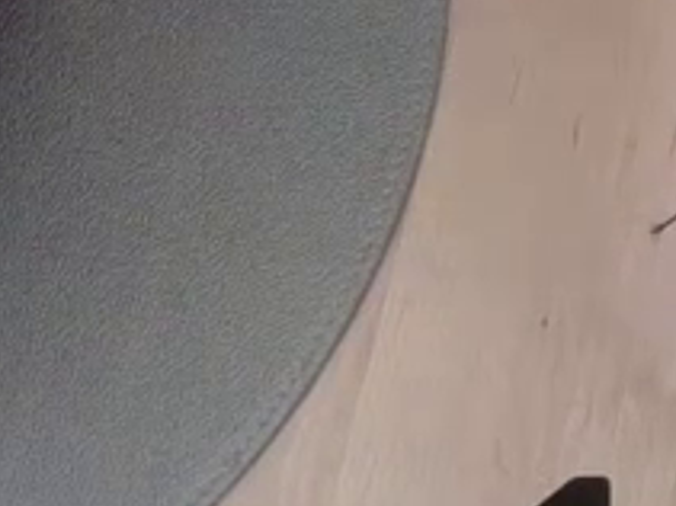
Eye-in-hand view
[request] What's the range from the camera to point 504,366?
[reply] About 24.9 cm.
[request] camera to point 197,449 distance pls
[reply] About 25.5 cm from the camera.
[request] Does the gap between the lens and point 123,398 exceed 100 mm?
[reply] Yes.
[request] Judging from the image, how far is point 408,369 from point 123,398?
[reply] That's roughly 6.7 cm.
